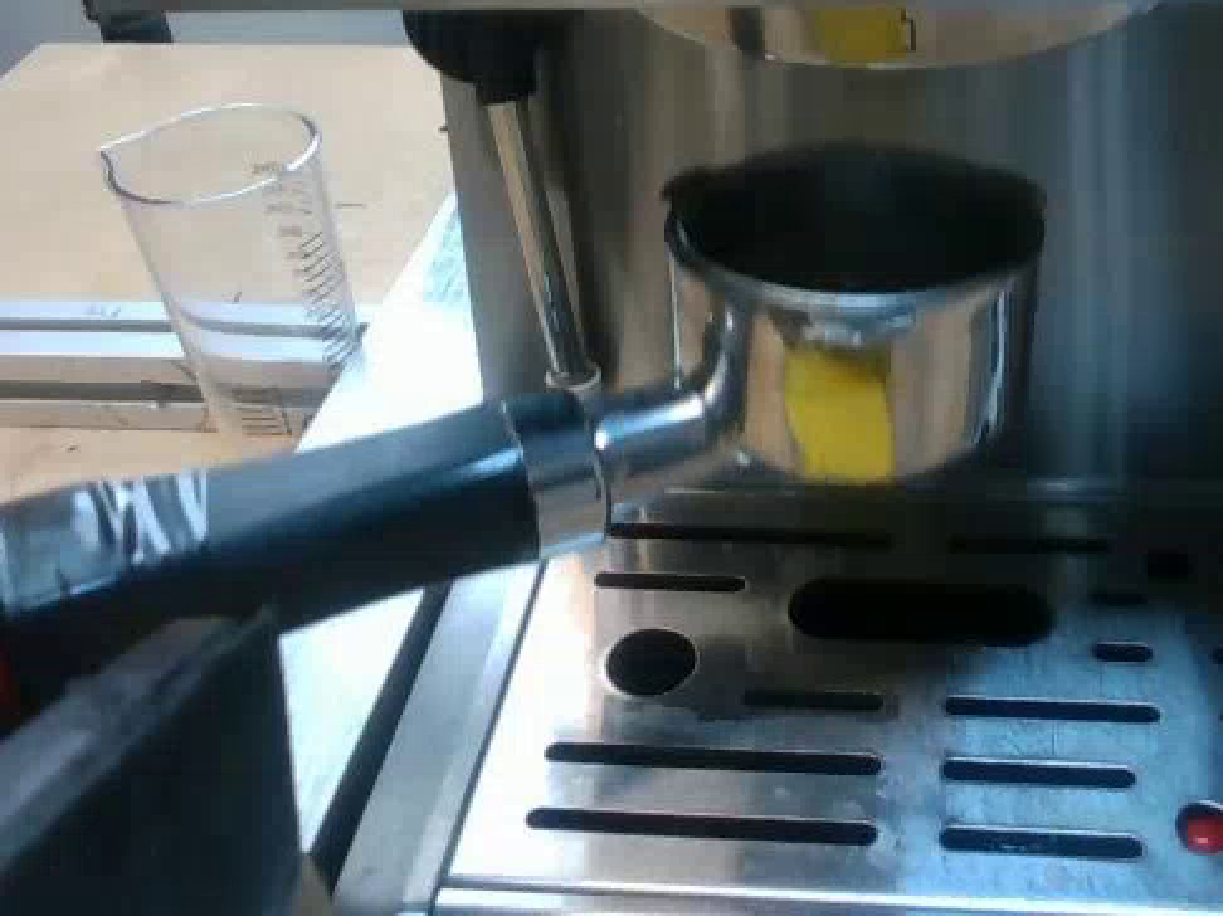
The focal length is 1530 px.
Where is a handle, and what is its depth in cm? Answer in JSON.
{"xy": [313, 537], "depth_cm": 21.9}
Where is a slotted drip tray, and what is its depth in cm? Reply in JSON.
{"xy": [927, 708], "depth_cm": 31.2}
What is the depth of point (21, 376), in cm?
48.9
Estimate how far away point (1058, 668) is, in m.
0.319
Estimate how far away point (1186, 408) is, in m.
0.349
